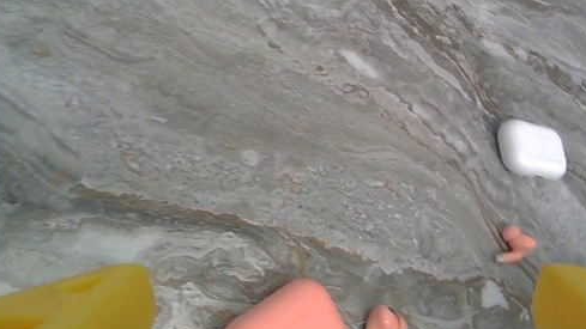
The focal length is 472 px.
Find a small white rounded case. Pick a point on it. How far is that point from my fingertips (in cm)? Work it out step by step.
Where the fingertips would meet: at (338, 287), depth ≈ 9.3 cm
Small white rounded case: at (531, 147), depth ≈ 35.2 cm
Ahead = object depth - fingertip depth = 35.2 - 9.3 = 25.9 cm
Right of the fingertips ≈ 15.1 cm
Down from the fingertips ≈ -0.9 cm
Distance = sqrt(ahead^2 + right^2 + down^2) = sqrt(25.9^2 + 15.1^2 + (-0.9)^2) = 30.0 cm
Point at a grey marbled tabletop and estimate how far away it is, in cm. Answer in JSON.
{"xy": [247, 42], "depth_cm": 30.2}
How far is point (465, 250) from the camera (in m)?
0.306
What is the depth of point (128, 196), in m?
0.228
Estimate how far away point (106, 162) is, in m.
0.231
